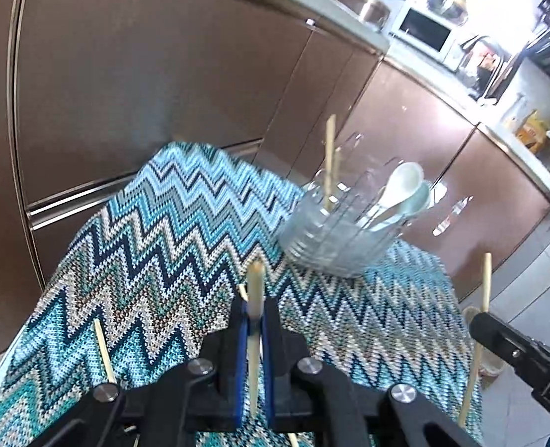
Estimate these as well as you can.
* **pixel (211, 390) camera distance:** 7.3 cm
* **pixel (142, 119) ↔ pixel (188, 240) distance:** 19.8 cm
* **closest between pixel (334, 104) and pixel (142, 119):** pixel (142, 119)
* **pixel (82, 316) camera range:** 22.5 cm
